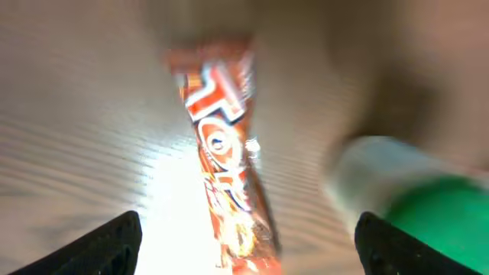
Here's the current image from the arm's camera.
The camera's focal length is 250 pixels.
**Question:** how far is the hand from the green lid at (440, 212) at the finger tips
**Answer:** 3.8in

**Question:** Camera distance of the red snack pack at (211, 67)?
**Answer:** 6.2in

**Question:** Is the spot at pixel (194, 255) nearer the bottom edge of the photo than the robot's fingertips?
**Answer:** yes

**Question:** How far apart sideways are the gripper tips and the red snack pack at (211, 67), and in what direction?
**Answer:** 0.8in to the left

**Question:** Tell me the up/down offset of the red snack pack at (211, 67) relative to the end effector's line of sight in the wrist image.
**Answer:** 1.7in up

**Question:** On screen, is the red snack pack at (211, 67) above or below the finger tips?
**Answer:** above

